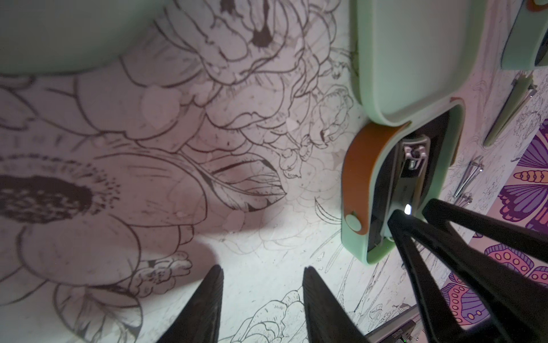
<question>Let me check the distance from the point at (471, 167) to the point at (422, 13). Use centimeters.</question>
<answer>roughly 28.2 centimeters</answer>
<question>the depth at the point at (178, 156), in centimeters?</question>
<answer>roughly 7.2 centimeters</answer>
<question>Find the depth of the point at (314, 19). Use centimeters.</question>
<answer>roughly 8.0 centimeters</answer>
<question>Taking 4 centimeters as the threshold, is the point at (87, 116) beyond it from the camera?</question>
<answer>yes</answer>
